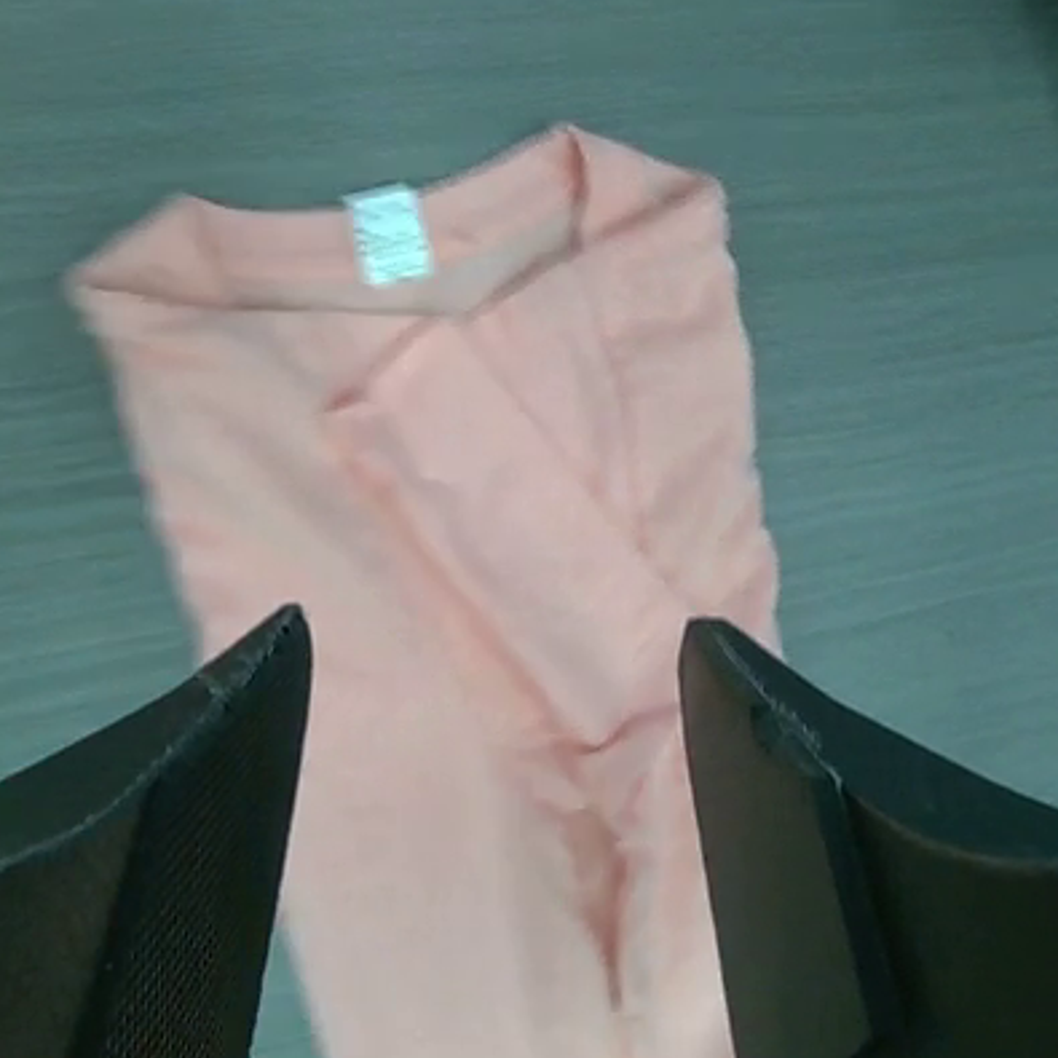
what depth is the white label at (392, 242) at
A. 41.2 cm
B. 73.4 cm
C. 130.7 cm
A
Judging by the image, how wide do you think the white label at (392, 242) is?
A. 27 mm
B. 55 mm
A
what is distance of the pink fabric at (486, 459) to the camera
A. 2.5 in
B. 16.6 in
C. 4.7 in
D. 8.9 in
B
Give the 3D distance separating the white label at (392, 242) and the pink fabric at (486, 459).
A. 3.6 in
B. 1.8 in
A
